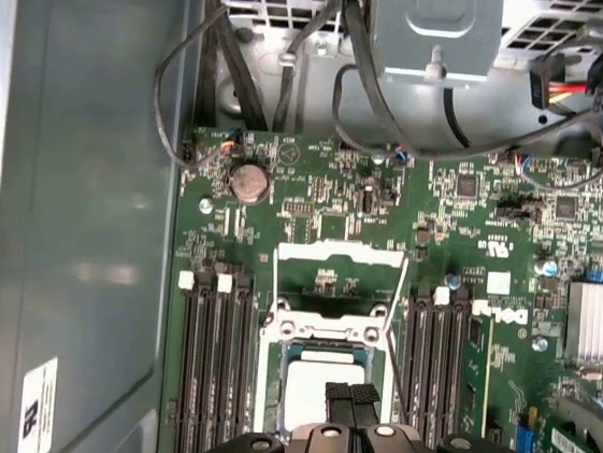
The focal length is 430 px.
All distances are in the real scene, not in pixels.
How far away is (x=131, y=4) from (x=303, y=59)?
10.8 centimetres

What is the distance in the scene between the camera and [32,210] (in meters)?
0.121

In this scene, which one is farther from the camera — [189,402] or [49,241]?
[189,402]

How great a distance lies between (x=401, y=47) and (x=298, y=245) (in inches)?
4.70

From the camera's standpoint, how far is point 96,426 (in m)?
0.171

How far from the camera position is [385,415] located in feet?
0.778

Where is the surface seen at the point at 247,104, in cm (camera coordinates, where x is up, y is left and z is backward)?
(7.1, 3.1, -24.9)

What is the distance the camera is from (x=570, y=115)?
218 mm

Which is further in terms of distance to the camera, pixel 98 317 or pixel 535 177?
pixel 535 177

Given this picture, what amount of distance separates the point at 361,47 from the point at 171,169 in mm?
124

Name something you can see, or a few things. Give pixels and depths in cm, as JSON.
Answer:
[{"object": "case wall", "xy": [94, 226], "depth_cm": 15.8}]

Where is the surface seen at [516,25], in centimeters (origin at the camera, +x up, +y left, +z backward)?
(10.5, -11.2, -21.4)

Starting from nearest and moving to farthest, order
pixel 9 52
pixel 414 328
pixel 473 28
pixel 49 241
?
pixel 9 52 → pixel 49 241 → pixel 473 28 → pixel 414 328

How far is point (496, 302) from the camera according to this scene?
23.7 cm

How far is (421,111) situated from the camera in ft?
0.821

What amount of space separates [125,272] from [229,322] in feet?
0.227

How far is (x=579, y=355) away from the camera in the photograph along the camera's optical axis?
0.223 meters

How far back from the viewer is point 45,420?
13.8 centimetres
